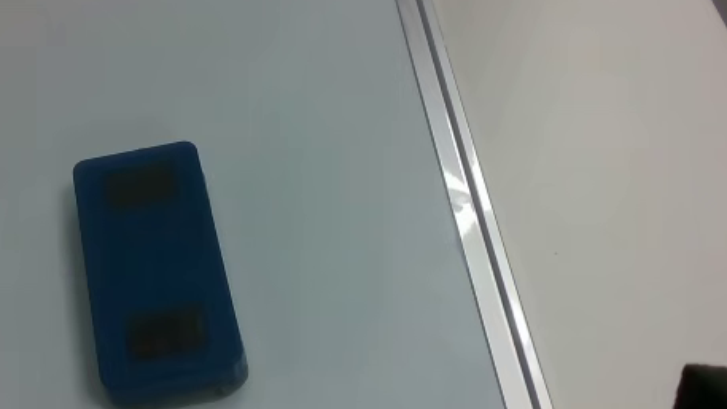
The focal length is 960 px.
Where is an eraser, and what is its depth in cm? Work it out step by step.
Pixel: (158, 276)
Endpoints: (132, 152), (180, 405)
Apparent size = sqrt((180 - 132)^2 + (405 - 152)^2) = 258 px
True size ≈ 11.3 cm
Distance = focal length * true size / apparent size = 960 * 11.3 / 258 = 42.0 cm
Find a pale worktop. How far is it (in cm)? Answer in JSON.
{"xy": [590, 83], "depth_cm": 46.3}
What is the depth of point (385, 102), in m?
0.464
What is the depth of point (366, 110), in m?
0.462
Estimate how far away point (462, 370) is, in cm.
37.9
